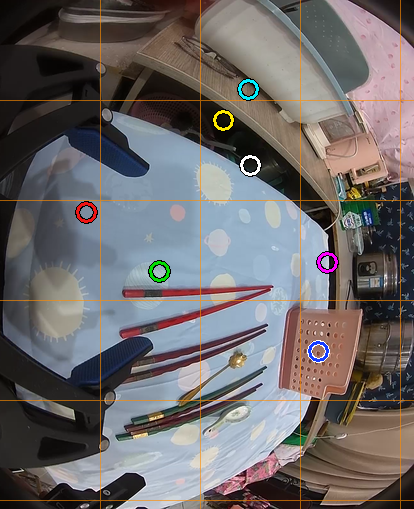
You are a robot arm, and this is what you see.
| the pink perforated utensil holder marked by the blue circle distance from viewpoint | 28.2cm |
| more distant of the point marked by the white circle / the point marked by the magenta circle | the point marked by the white circle |
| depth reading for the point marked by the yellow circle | 57.3cm |
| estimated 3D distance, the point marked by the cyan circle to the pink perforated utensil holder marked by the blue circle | 52.7cm |
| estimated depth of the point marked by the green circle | 19.8cm |
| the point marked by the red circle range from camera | 15.4cm |
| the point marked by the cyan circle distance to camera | 28.6cm |
